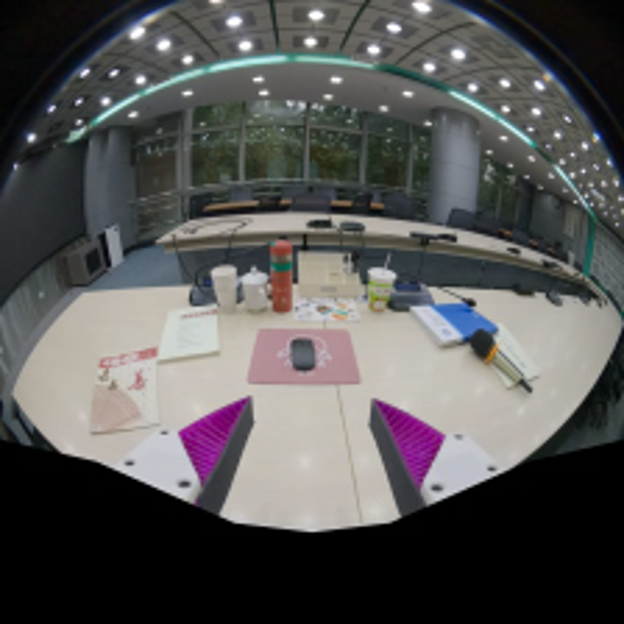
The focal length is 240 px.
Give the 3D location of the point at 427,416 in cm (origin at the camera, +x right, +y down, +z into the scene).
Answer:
(24.7, 22.5, 44.5)

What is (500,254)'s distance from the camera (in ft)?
6.40

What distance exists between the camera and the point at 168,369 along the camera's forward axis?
20.90 inches

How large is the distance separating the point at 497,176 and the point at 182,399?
754.0 centimetres

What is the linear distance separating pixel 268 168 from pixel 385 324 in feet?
16.26

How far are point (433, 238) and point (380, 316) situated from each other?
1475mm

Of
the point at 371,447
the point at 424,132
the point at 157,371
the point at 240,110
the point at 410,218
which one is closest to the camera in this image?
the point at 371,447

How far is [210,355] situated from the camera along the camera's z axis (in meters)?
0.59

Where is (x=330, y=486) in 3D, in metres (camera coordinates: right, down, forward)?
(0.029, 0.288, 0.324)

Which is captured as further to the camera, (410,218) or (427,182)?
(427,182)

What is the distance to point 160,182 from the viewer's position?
3916 millimetres

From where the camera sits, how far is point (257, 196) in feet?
15.06

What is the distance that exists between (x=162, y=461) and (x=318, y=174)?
5.57 m

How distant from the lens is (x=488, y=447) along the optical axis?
1.135ft

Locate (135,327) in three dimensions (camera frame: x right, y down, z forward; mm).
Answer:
(-606, 55, 669)

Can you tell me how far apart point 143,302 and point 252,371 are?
2.068 ft

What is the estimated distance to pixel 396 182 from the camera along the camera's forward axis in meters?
4.98

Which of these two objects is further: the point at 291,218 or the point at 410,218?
the point at 410,218

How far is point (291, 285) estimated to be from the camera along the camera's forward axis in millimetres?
756

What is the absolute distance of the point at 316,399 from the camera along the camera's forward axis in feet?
1.61

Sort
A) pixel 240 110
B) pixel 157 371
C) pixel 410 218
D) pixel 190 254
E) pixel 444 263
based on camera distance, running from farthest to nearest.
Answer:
pixel 240 110 → pixel 410 218 → pixel 444 263 → pixel 190 254 → pixel 157 371

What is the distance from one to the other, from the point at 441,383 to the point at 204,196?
5.07 metres

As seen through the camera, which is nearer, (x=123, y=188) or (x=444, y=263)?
(x=444, y=263)
